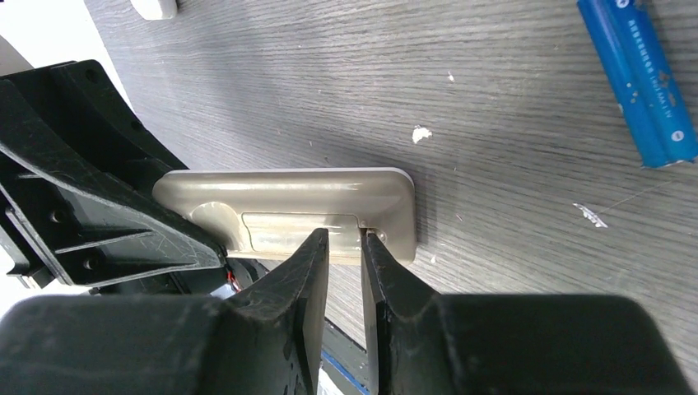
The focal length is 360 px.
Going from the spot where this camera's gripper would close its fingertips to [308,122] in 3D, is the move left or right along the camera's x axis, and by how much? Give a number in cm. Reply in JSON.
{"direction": "left", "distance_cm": 2.1}

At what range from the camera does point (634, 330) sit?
32mm

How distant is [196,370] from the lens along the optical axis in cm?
3.4

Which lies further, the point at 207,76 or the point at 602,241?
the point at 207,76

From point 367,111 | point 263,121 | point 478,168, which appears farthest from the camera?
point 263,121

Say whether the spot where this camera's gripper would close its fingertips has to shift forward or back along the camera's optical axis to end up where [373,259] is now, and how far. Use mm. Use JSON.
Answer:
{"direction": "back", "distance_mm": 41}

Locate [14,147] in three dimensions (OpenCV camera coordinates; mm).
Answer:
(-138, -21, 144)

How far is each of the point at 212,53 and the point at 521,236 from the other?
0.775 feet

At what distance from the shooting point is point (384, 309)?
0.074 m

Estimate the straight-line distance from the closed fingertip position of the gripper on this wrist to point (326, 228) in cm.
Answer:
0.9

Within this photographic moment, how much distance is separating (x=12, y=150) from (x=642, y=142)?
214 millimetres

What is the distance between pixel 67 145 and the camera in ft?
0.529

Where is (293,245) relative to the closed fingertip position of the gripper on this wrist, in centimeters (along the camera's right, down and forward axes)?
(-2.5, 0.6, 2.2)

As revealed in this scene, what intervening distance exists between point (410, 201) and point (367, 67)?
0.191 ft

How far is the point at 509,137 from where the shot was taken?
0.373 feet

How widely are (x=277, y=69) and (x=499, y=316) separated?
0.636 feet

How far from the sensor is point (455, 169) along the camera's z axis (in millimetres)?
136

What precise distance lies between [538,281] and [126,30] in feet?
1.549

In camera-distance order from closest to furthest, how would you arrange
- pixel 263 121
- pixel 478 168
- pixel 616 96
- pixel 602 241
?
pixel 616 96 < pixel 602 241 < pixel 478 168 < pixel 263 121

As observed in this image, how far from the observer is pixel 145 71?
0.413 meters

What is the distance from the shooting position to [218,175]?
17.2 centimetres

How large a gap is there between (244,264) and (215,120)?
19.8 cm

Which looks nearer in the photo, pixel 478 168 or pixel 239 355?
pixel 239 355

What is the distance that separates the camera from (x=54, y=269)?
17.6 cm

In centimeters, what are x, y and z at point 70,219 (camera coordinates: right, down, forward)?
(-13.9, 1.0, 17.5)

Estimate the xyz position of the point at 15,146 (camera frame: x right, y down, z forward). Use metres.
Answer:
(-0.138, -0.021, 0.145)

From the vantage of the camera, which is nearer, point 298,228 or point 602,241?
point 602,241
